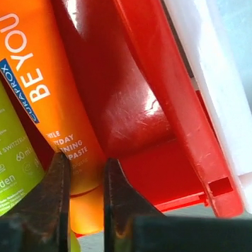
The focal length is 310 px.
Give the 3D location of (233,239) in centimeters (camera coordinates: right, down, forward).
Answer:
(1.1, 1.2, 3.3)

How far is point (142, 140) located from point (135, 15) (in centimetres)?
11.3

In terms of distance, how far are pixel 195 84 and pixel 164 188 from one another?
7.9 centimetres

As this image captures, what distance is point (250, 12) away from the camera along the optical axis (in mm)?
152

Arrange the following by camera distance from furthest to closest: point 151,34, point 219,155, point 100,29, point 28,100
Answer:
point 100,29
point 28,100
point 219,155
point 151,34

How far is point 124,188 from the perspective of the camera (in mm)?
98

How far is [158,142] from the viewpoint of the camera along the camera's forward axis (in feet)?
0.606

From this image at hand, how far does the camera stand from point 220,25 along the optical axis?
3.19 inches

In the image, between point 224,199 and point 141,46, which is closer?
point 141,46

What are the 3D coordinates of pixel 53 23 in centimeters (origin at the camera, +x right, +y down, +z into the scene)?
(-3.1, -4.3, 12.6)

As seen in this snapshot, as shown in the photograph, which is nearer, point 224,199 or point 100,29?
point 224,199

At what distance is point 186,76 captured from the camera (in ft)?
0.288

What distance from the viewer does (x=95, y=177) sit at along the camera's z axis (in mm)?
109

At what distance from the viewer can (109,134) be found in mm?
183

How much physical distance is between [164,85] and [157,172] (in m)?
0.088

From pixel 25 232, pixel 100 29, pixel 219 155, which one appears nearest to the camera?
pixel 25 232

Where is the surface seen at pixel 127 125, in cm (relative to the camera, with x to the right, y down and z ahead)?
(0.1, 0.0, 18.0)

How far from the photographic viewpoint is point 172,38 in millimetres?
82

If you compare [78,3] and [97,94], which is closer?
[78,3]

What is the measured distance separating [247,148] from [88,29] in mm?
95

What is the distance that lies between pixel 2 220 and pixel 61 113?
0.098 metres

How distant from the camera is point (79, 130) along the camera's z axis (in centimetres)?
13.2
